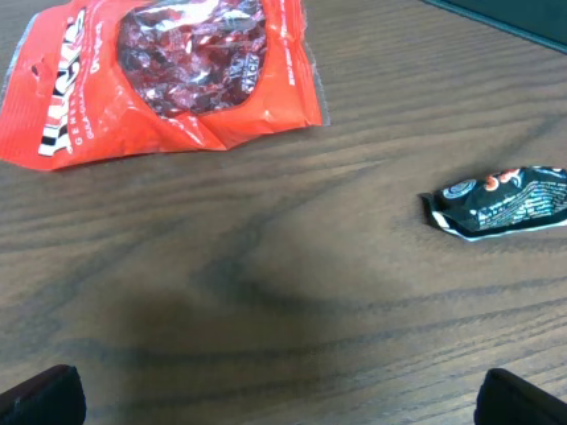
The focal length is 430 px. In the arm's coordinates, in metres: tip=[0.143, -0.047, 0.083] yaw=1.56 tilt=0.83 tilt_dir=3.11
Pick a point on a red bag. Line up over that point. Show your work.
Red bag: pixel (143, 77)
Spot straight below the gripper: (269, 398)
Error right in the image ≈ -0.062 m
Error up in the image ≈ 0.140 m
Image right, in the arm's axes = (cos(yaw), sin(yaw)) = (cos(1.56), sin(1.56)) = (0.011, 1.000)
Image up, in the arm's axes = (-sin(yaw), cos(yaw)) = (-1.000, 0.011)
Move = error right × image right + error up × image up = -0.062 × (0.011, 1.000) + 0.140 × (-1.000, 0.011) = (-0.141, -0.060) m
Target = tip + move = (0.143, -0.047) + (-0.141, -0.060) = (0.002, -0.107) m
Length of the move = √((-0.141)² + (-0.060)²) = 0.153 m
Lined up already (within 0.02 m)? 0.153 ≥ 0.02, so no
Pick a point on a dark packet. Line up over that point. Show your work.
Dark packet: pixel (530, 198)
Spot straight below the gripper: (269, 398)
Error right in the image ≈ 0.118 m
Error up in the image ≈ 0.086 m
Image right, in the arm's axes = (cos(yaw), sin(yaw)) = (cos(1.56), sin(1.56)) = (0.011, 1.000)
Image up, in the arm's axes = (-sin(yaw), cos(yaw)) = (-1.000, 0.011)
Move = error right × image right + error up × image up = 0.118 × (0.011, 1.000) + 0.086 × (-1.000, 0.011) = (-0.085, 0.119) m
Target = tip + move = (0.143, -0.047) + (-0.085, 0.119) = (0.058, 0.072) m
Length of the move = √((-0.085)² + 0.119²) = 0.146 m
Lined up already (within 0.02 m)? 0.146 ≥ 0.02, so no
